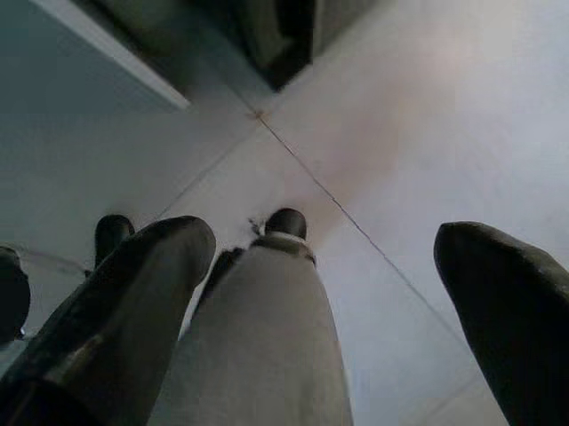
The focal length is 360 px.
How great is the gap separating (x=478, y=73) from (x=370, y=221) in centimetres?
28.5

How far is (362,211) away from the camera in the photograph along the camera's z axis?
0.582 m

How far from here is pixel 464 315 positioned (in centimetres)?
9.0

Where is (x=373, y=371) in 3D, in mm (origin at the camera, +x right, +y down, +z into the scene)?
(151, 276, 609)

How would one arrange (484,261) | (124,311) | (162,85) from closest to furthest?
(124,311)
(484,261)
(162,85)

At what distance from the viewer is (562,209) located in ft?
1.852

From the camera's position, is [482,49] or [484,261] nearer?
[484,261]

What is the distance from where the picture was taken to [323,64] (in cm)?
56.2

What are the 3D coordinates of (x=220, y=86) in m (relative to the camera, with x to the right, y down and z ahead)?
(-0.104, -0.197, 0.577)

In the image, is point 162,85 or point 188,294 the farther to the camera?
point 162,85

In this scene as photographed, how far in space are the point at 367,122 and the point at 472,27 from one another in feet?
0.698

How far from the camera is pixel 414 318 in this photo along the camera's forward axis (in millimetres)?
591

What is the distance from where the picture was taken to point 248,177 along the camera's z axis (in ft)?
1.957

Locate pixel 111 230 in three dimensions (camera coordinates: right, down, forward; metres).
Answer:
(-0.284, 0.035, 0.589)

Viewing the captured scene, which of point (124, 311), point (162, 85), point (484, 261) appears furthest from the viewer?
point (162, 85)

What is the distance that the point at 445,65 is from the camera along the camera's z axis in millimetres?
560

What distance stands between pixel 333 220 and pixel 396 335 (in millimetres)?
218

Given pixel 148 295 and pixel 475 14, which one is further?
pixel 475 14

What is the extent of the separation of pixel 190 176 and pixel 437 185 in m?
0.402

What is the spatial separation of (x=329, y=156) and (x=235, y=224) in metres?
0.191

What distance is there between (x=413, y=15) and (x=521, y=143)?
261mm

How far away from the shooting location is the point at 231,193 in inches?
23.60

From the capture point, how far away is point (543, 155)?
1.843ft
